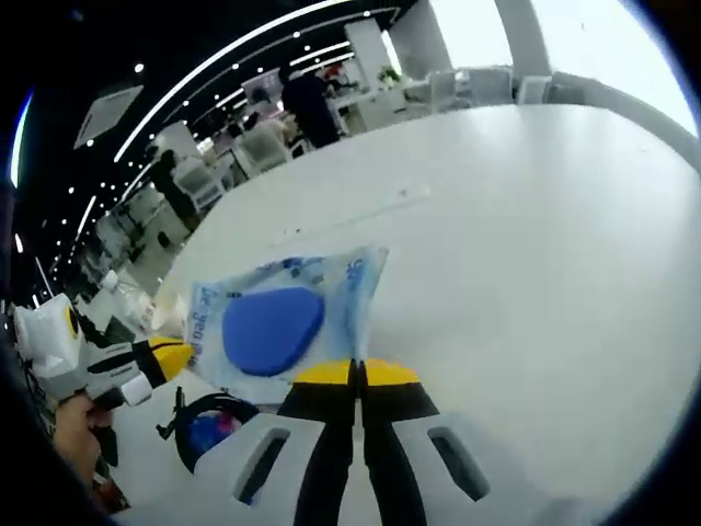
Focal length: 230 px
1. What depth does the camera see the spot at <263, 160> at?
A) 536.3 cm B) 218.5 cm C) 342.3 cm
B
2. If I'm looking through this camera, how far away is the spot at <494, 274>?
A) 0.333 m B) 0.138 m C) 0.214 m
C
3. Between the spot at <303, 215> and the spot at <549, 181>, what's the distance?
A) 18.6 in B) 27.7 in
A
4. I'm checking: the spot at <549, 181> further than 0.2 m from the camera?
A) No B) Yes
B
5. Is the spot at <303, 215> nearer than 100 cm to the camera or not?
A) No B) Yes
B
